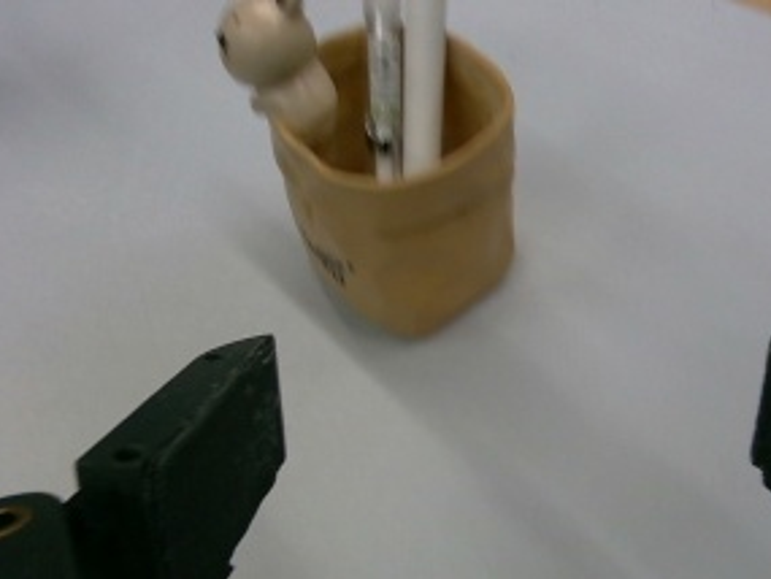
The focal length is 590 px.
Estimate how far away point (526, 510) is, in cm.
17.9
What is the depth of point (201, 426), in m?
0.073
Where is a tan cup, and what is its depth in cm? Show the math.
Position in the image: (407, 239)
Opposite edges: (285, 182), (512, 182)
Span in the image = 512 - 285 = 227 px
Physical span: about 6.9 cm
Depth = focal length * physical span / span in the image = 590 * 6.9 / 227 = 17.9 cm
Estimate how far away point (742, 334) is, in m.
0.209
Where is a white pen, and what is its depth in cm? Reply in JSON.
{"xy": [388, 109], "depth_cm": 18.7}
